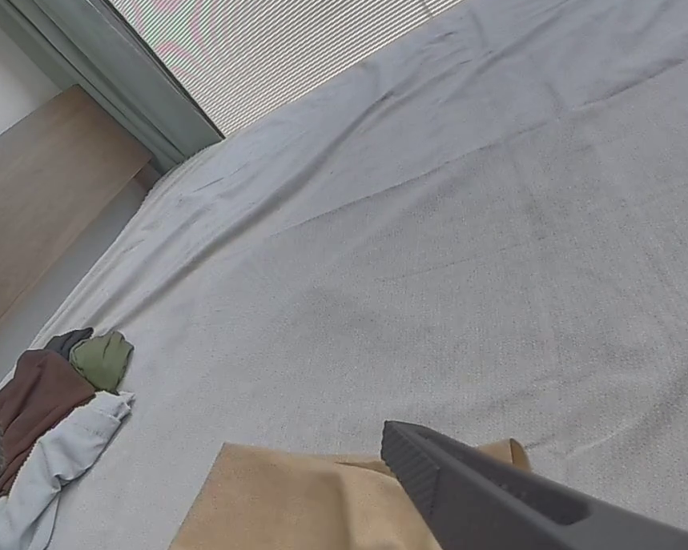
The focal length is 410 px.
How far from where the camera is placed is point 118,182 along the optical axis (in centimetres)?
117.2

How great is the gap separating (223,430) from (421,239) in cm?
24.7

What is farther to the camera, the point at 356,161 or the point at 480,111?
the point at 356,161

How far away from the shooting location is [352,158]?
23.50 inches

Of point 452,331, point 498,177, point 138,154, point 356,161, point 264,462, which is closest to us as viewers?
point 264,462

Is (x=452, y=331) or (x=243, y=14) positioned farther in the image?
(x=243, y=14)

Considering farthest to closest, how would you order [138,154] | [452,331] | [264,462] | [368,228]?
[138,154], [368,228], [452,331], [264,462]

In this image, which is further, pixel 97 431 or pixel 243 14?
pixel 243 14

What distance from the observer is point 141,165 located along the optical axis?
1274 millimetres

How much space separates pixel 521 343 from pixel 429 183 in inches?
8.91

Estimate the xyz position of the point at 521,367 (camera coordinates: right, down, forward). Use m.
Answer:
(0.111, 0.057, 0.264)

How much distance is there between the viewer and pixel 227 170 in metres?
0.94

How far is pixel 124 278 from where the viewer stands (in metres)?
0.75

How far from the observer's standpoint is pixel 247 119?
1279mm

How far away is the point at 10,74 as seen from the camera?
3.097 ft

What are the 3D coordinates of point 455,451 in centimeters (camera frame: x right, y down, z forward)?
(2.4, 3.6, 8.6)

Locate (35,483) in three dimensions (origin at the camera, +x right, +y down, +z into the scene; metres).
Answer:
(-0.326, 0.257, 0.363)

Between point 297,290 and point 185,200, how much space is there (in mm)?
639

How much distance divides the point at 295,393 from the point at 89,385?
1.054 ft

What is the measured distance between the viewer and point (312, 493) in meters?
0.23

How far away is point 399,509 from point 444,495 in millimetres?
154

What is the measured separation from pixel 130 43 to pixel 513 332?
51.78 inches

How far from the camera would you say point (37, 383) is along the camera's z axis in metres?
0.50
